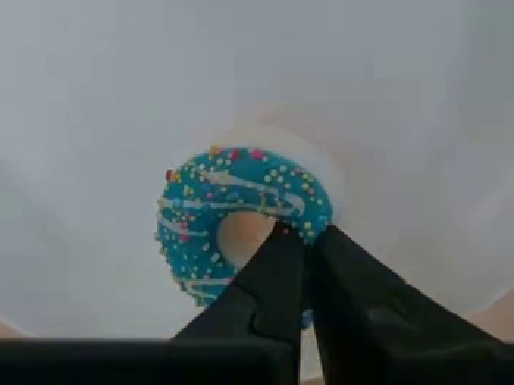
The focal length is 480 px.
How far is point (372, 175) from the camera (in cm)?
12.6
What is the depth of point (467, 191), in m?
0.12
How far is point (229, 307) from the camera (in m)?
0.07
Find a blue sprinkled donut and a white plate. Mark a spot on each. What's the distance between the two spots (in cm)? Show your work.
Blue sprinkled donut: pixel (232, 180), depth ≈ 10.5 cm
White plate: pixel (30, 52), depth ≈ 12.0 cm
Difference in the image plane ≈ 6.2 cm
Depth difference = 12.0 - 10.5 = 1.5 cm
Straight-line distance = √(difference in the image plane² + depth difference²) = √(6.2² + 1.5²) = 6.4 cm
